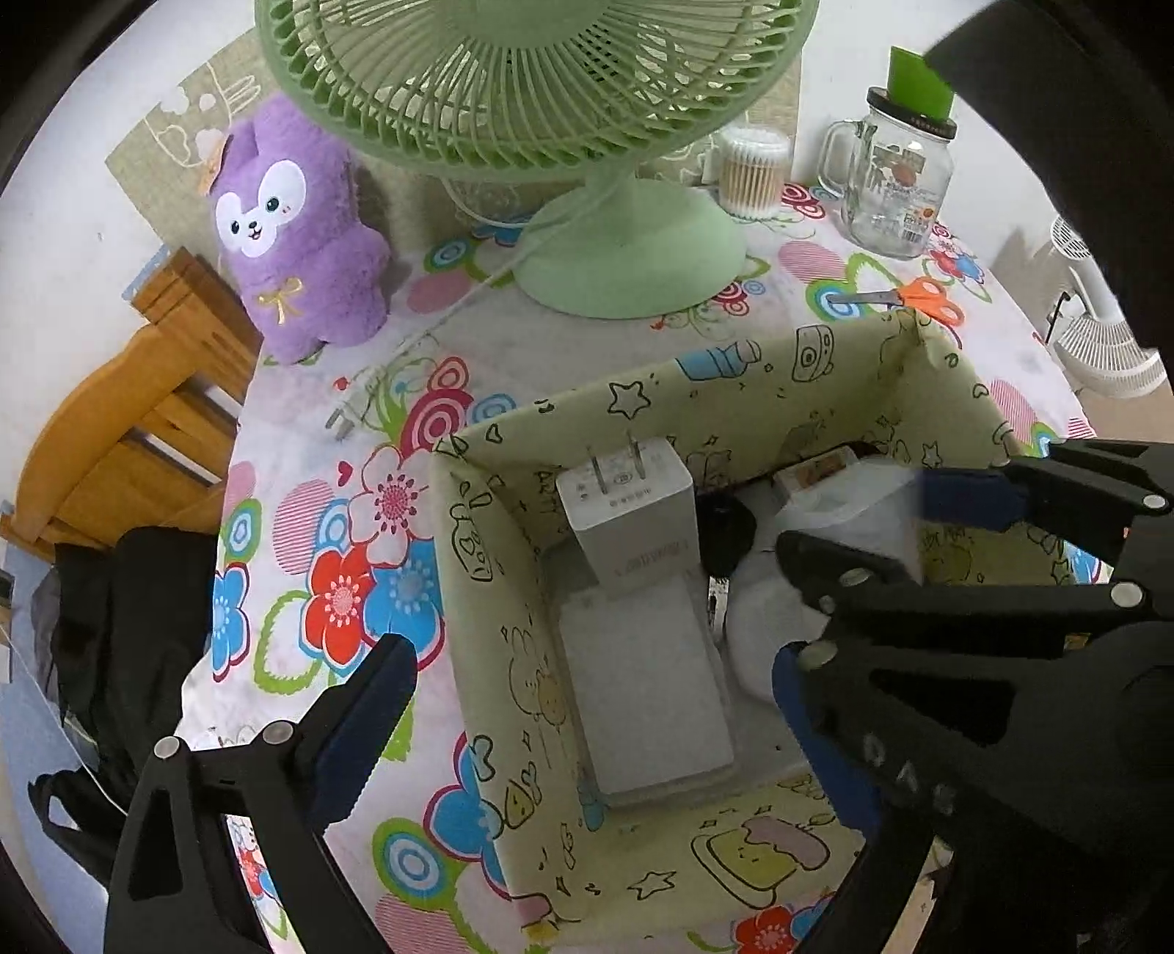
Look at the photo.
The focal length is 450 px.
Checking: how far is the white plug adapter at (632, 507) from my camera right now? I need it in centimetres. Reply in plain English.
The distance from the camera to the white plug adapter at (632, 507) is 13.3 centimetres.
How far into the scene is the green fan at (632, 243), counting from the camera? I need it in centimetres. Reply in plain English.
The distance from the camera to the green fan at (632, 243) is 26.7 centimetres.
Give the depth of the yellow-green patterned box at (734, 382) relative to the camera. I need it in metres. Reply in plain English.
In camera coordinates, the yellow-green patterned box at (734, 382) has a depth of 0.134 metres.
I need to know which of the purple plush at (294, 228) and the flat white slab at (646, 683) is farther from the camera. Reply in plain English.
Between the purple plush at (294, 228) and the flat white slab at (646, 683), the object deeper in the scene is the purple plush.
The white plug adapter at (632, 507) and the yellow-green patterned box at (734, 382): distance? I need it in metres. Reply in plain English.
A string stretched from the white plug adapter at (632, 507) to the yellow-green patterned box at (734, 382) would measure 0.052 metres.
